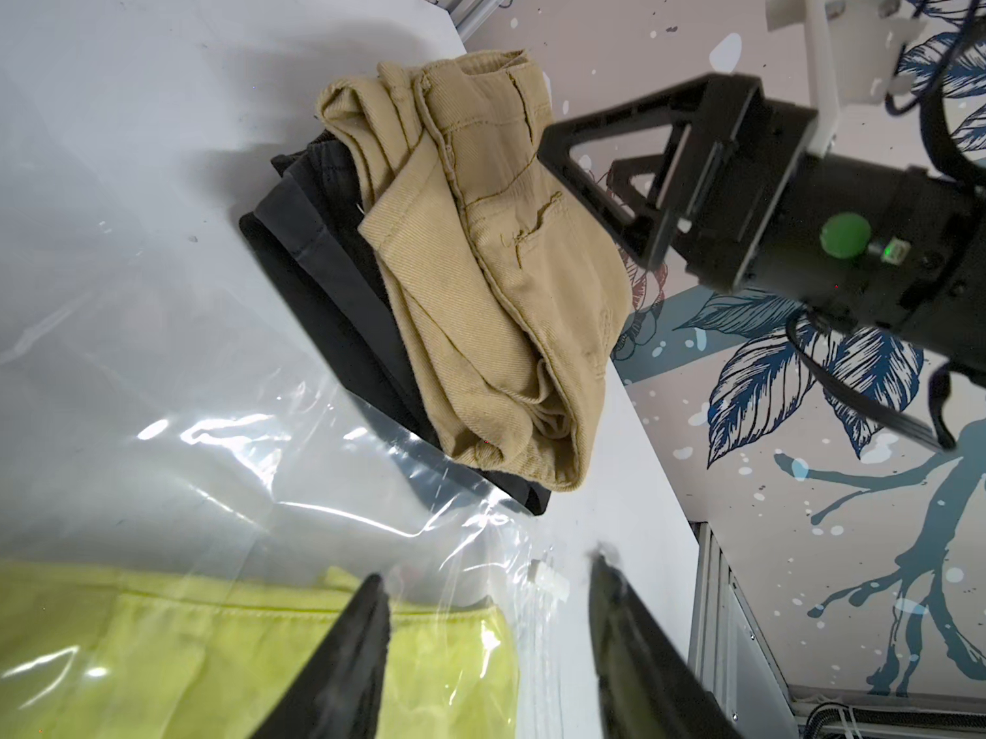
Q: How far is the yellow trousers at (139, 649) displaced vertically from the end effector's aim, in the end effector frame? No need to be exact. Use a full sentence.
A: In the gripper's frame, the yellow trousers at (139, 649) sits relative to its pointing line, up or down, at 0.03 m down.
Q: Figure out whether the yellow trousers at (139, 649) lies left or right of the hand. Use a full sentence.
A: With the gripper as reference, the yellow trousers at (139, 649) sits to the left.
Q: the depth at the yellow trousers at (139, 649)? No need to be exact. Use a full sentence.
A: The yellow trousers at (139, 649) is at a depth of 0.12 m.
